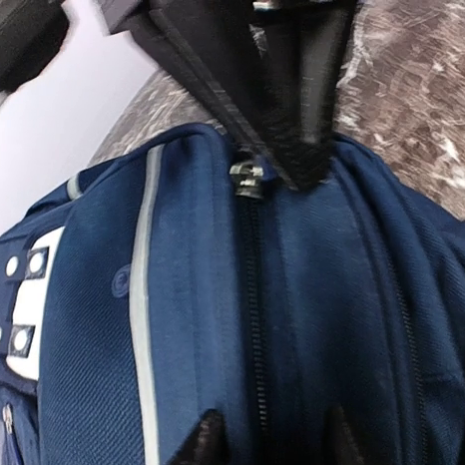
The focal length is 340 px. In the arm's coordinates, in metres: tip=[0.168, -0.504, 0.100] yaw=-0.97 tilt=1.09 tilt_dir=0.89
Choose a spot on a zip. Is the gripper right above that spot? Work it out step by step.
Zip: at (13, 454)
Where the gripper would land: (282, 422)
Gap right in the image ≈ -0.191 m
Gap up in the image ≈ -0.038 m
Image right, in the arm's axes = (cos(yaw), sin(yaw)) = (cos(-0.97), sin(-0.97)) = (0.565, -0.825)
Image up, in the arm's axes = (-sin(yaw), cos(yaw)) = (0.825, 0.565)
Move = gap right * image right + gap up * image up = -0.191 * (0.565, -0.825) + (-0.038) * (0.825, 0.565) = (-0.139, 0.136) m
Goal = tip + move = (0.168, -0.504) + (-0.139, 0.136) = (0.029, -0.368) m
Length of the move = sqrt((-0.139)^2 + 0.136^2) = 0.194 m
Lined up (within 0.02 m)? 0.194 >= 0.02, so no
